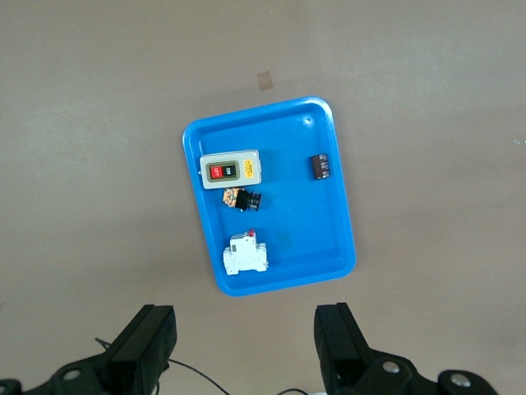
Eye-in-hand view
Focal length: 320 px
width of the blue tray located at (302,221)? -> 10.3 in.
